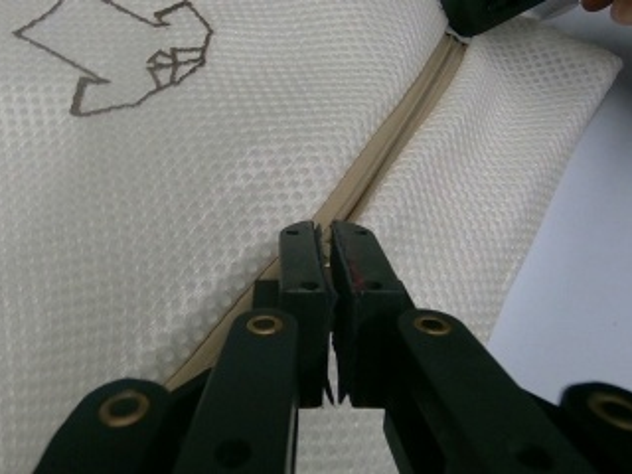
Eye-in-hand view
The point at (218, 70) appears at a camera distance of 0.155 meters.
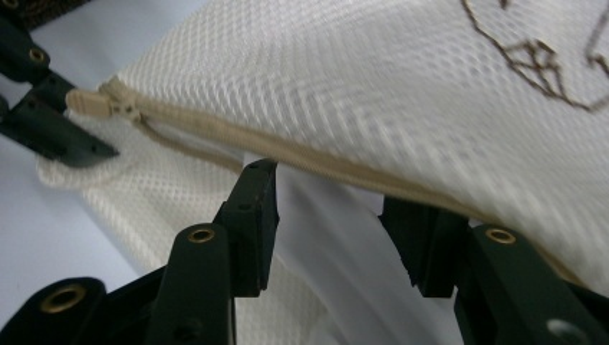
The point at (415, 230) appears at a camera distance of 0.082 meters.
